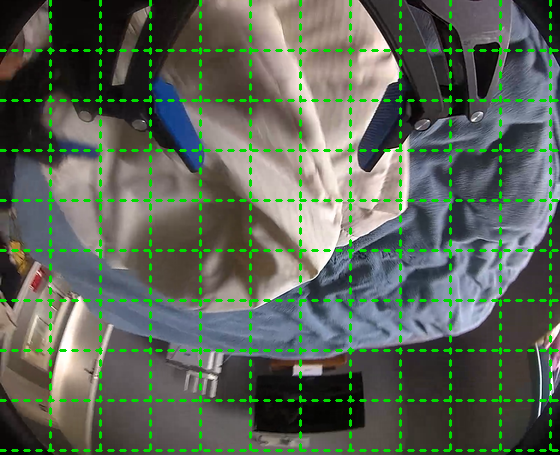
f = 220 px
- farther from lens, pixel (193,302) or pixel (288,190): Pixel (193,302)
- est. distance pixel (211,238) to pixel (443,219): 31 centimetres
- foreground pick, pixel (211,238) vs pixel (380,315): Pixel (211,238)
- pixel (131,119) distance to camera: 6 centimetres
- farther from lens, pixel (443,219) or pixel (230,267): Pixel (443,219)
